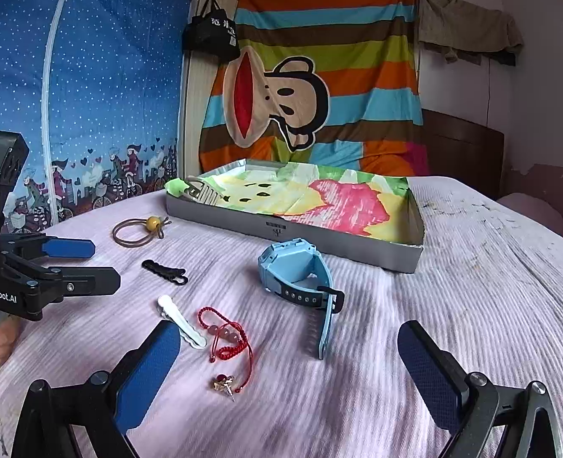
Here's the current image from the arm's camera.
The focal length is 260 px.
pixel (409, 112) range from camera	51.6 in.
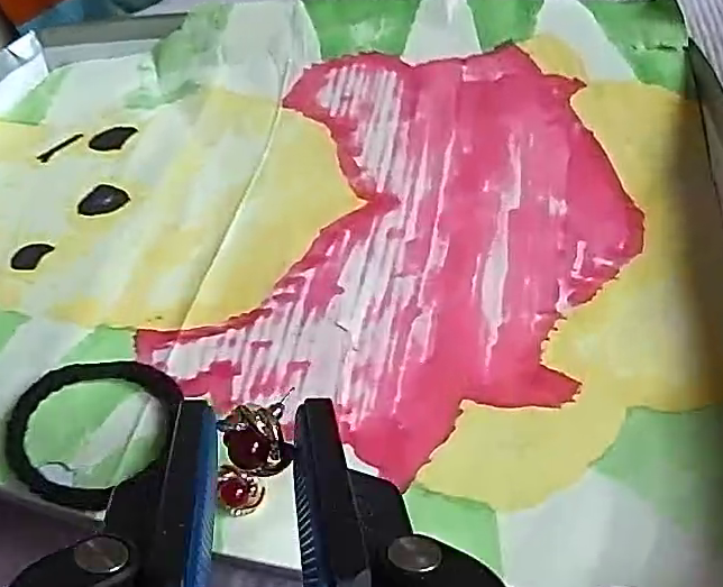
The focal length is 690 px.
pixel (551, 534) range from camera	6.5 in.
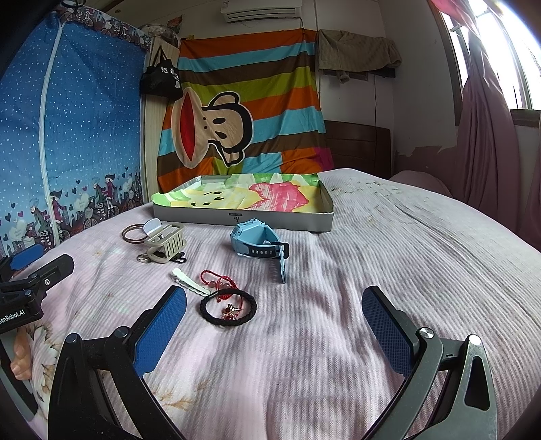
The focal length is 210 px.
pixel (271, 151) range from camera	57.6 in.
